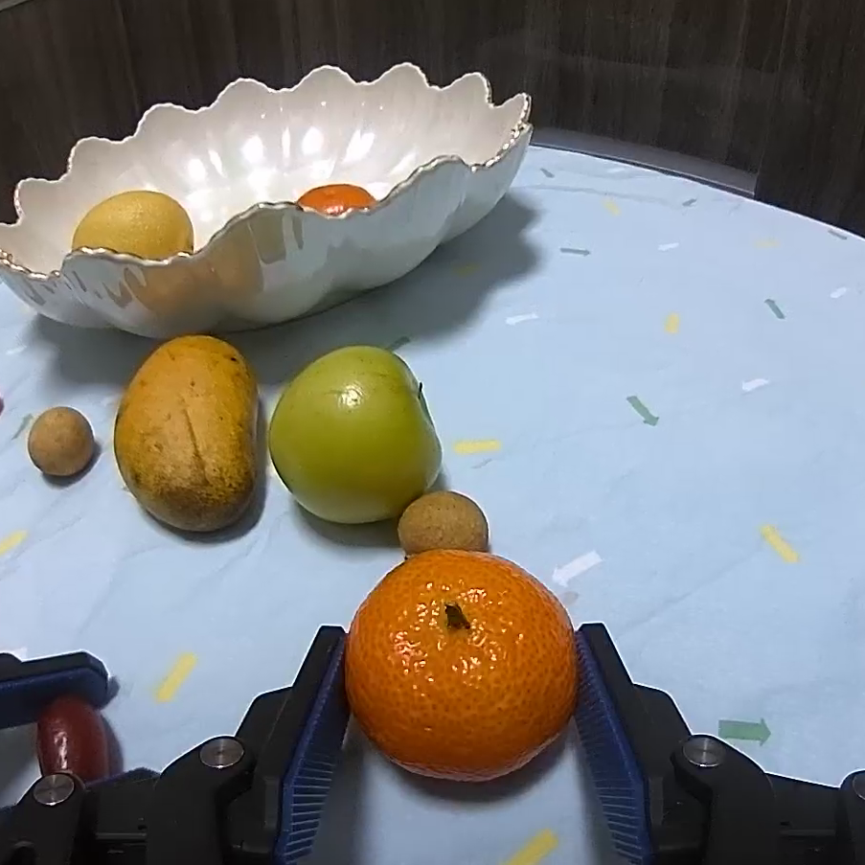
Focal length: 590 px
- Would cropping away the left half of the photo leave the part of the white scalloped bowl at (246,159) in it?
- no
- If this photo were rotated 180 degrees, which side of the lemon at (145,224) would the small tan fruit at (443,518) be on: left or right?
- left
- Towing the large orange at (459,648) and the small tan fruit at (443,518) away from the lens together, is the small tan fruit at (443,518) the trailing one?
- no
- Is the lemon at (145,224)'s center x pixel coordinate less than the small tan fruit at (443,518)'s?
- yes
